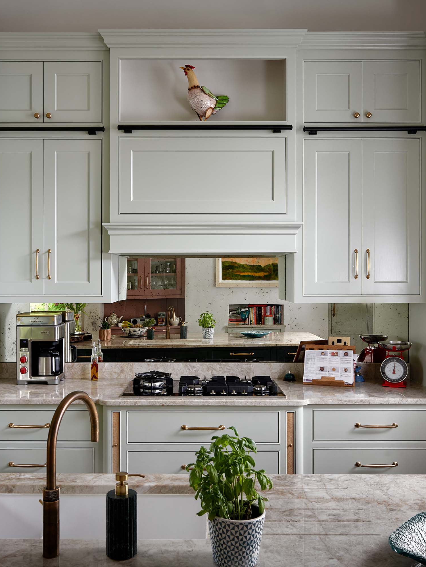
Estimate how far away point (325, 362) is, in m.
2.78
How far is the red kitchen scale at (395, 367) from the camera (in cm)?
275.4
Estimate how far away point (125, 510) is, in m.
1.00
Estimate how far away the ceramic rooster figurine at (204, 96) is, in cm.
264.5
